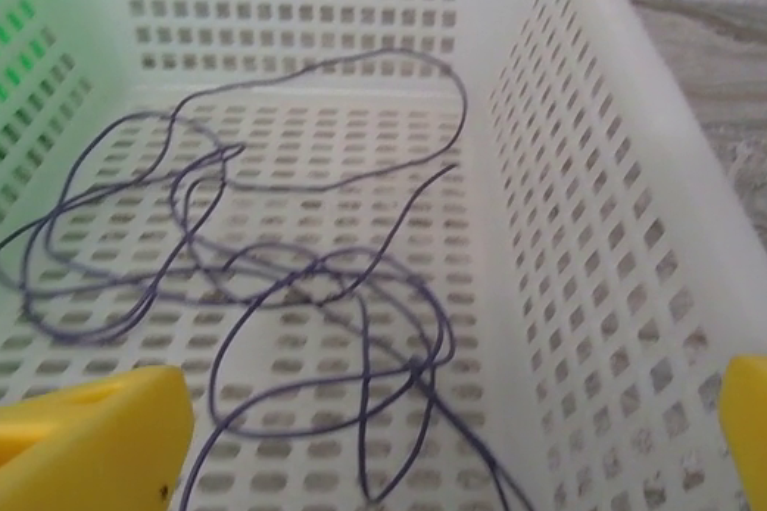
Operator: Is the white basket at 594,186 within 33 millimetres of the gripper's line of approach? (yes/no)
Robot: No.
Operator: Given the gripper's current pointing direction, how far ahead of the fingertips is the white basket at 594,186?
Robot: 88 millimetres.
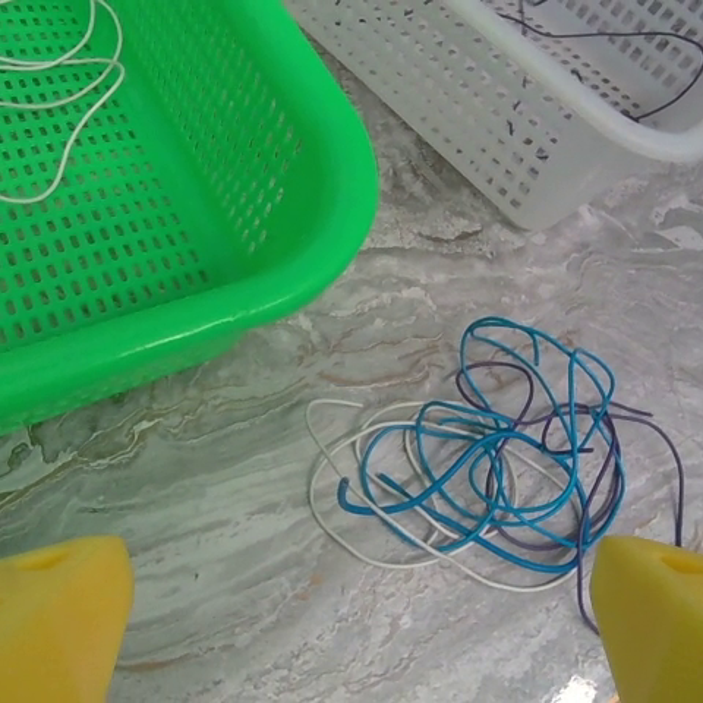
Operator: Given the gripper's current pointing direction, how far ahead of the fingertips is the green basket at 242,315?
Robot: 76 millimetres.
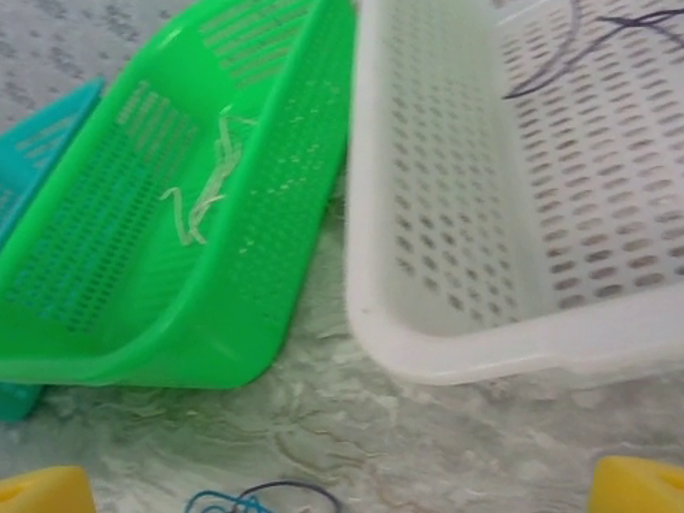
Operator: Given the gripper's current pointing direction, how far ahead of the fingertips is the white basket at 476,220?
Robot: 168 millimetres.
